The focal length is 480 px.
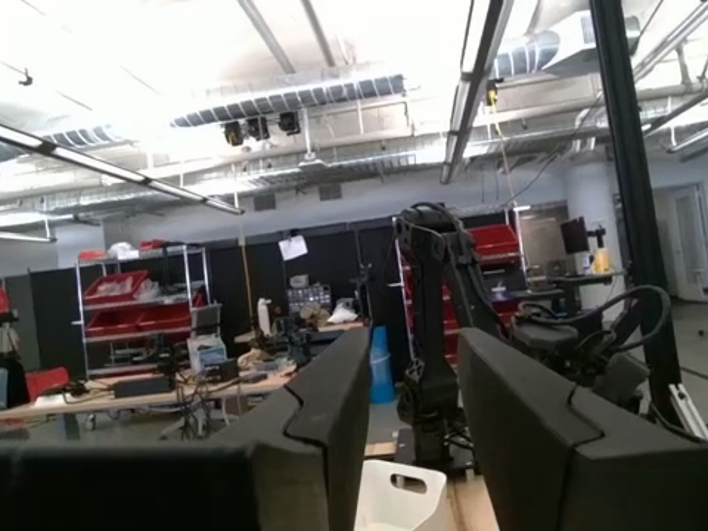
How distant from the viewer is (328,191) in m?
5.23

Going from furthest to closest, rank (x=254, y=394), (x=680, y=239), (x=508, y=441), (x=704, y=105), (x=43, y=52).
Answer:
(x=680, y=239), (x=704, y=105), (x=43, y=52), (x=254, y=394), (x=508, y=441)

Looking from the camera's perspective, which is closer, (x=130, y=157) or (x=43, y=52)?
(x=43, y=52)

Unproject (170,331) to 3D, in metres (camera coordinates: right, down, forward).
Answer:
(-1.728, 0.620, 4.553)

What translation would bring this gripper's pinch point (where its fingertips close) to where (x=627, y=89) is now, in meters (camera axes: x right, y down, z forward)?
(0.406, -0.291, 0.605)

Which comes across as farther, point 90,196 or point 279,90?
point 90,196

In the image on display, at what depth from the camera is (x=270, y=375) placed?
2.22 meters

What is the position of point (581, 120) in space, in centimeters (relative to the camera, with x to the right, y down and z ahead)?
(224.6, -143.1, 460.9)

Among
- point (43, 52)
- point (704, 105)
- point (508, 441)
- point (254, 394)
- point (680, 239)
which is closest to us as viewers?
point (508, 441)

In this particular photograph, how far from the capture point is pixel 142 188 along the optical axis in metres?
5.05

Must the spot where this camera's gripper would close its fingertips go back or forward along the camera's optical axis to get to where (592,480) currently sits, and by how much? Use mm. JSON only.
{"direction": "back", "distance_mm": 56}

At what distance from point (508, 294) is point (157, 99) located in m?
3.36

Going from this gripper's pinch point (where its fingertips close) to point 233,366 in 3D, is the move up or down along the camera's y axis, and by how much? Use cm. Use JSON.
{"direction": "down", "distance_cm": 47.2}

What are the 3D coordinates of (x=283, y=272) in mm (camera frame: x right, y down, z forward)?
(-703, 69, 4858)

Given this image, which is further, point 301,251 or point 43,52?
point 301,251

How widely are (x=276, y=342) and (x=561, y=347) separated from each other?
205.4cm

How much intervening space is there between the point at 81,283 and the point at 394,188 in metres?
3.38

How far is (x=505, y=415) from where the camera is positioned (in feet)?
0.26

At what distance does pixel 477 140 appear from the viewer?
4776 mm

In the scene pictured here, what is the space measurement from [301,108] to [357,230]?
1373 mm

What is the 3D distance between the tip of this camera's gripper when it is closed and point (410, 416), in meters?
0.67

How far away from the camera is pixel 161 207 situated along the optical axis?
526.8 centimetres

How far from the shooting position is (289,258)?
4.89 meters

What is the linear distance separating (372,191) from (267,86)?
172.8 centimetres

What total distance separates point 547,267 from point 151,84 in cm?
376.0

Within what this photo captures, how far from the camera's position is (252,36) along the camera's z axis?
11.409 ft

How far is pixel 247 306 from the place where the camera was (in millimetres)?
4790
